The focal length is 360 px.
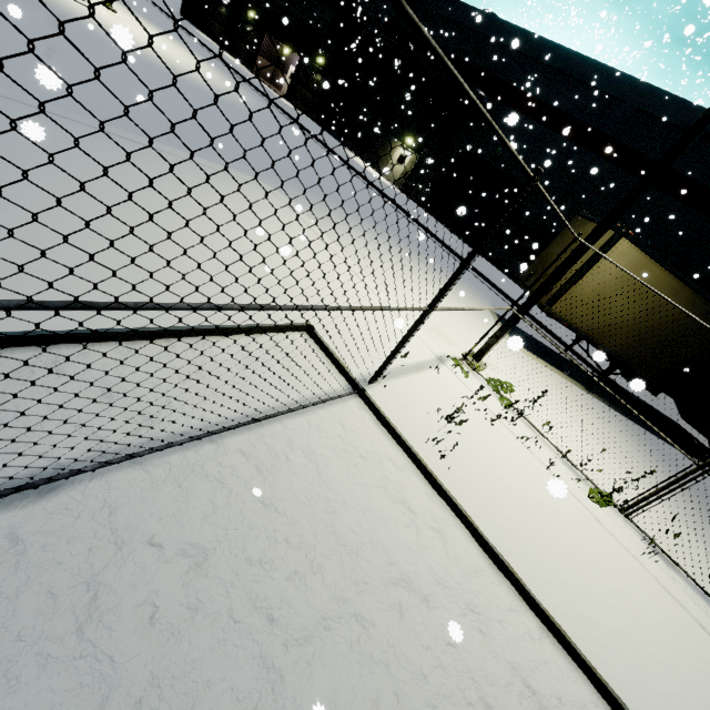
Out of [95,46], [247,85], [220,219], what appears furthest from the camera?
[247,85]

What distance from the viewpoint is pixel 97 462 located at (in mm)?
2314

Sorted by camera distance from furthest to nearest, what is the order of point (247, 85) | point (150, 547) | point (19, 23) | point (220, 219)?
point (247, 85) → point (19, 23) → point (220, 219) → point (150, 547)

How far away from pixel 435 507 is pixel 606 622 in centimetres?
210

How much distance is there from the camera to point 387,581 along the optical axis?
292cm

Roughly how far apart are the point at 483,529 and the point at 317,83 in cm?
3723

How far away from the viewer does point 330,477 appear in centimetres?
338

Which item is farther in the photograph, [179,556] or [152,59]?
[152,59]

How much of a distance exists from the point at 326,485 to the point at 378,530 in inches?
24.5

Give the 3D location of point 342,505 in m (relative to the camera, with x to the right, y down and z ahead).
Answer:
(-0.12, 1.37, 3.23)

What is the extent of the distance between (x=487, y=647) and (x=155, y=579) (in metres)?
2.66

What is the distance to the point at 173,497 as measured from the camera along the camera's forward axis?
8.25ft

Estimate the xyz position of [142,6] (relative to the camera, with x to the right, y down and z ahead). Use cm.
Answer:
(-1671, -2744, 2792)

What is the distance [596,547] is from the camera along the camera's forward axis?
4.67 meters

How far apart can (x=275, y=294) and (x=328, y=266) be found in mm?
2252

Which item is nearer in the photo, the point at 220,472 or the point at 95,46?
the point at 220,472

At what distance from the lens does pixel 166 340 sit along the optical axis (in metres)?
3.58

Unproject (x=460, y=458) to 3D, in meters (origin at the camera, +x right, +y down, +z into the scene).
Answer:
(1.35, 1.32, 4.53)

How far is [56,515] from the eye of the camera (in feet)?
6.90

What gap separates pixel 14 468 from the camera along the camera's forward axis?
84.8 inches

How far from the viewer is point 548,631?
134 inches

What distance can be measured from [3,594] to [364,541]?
228 cm

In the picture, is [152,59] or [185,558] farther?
[152,59]
